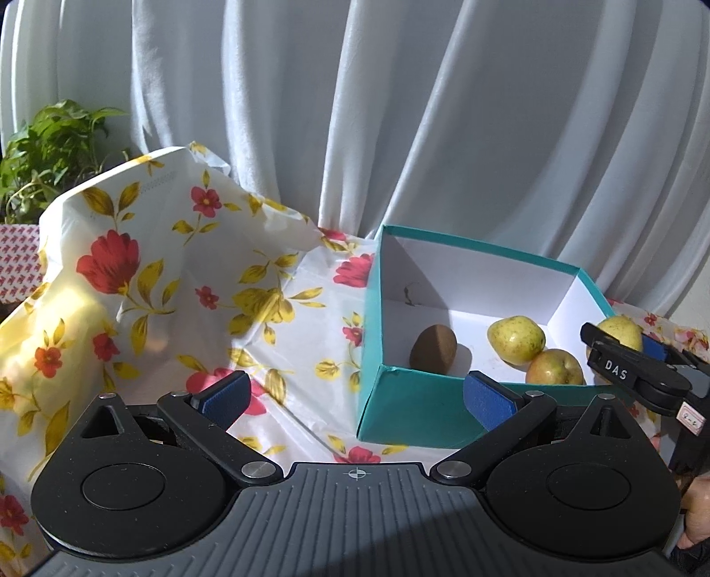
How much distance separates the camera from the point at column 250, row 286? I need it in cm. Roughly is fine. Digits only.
40
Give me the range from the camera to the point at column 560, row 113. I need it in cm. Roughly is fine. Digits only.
38
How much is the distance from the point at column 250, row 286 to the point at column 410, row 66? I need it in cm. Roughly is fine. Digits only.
36
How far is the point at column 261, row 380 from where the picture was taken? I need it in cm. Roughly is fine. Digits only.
31
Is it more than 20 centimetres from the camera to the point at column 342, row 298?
yep
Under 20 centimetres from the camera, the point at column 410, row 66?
nope
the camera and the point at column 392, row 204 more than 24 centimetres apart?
yep
